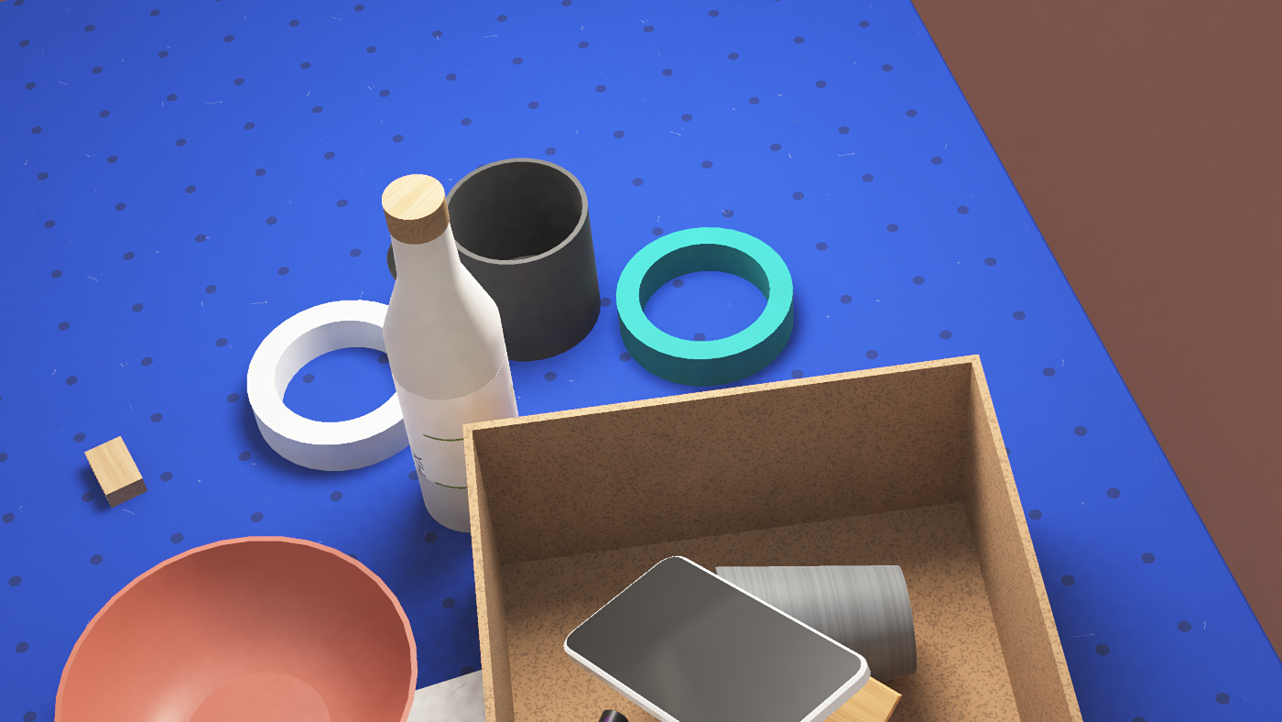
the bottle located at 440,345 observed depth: 3.5 ft
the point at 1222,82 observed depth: 8.9 ft
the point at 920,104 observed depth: 4.5 ft
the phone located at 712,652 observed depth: 3.3 ft
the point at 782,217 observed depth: 4.4 ft
